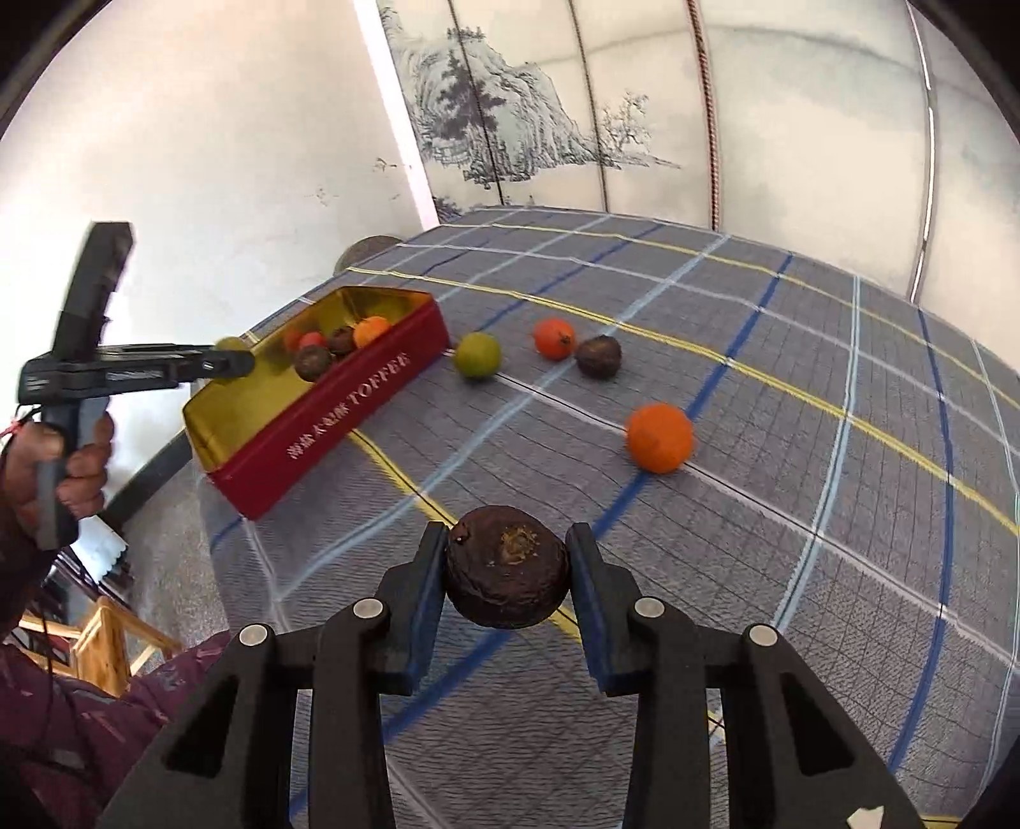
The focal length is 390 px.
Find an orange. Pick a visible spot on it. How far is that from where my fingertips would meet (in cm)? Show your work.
Where the fingertips would meet: at (511, 542), depth: about 12.9 cm
Orange: at (660, 433), depth: about 19.4 cm
Forward = object depth - fingertip depth = 19.4 - 12.9 = 6.5 cm
Right of the fingertips: about 7.8 cm
Down from the fingertips: about -3.7 cm
Total distance = sqrt(forward^2 + right^2 + down^2) = sqrt(6.5^2 + 7.8^2 + (-3.7)^2) = 10.8 cm
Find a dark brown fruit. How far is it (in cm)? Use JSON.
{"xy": [508, 568], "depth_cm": 10.0}
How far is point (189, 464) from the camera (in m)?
1.452
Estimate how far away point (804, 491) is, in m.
0.174
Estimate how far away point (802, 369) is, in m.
0.241
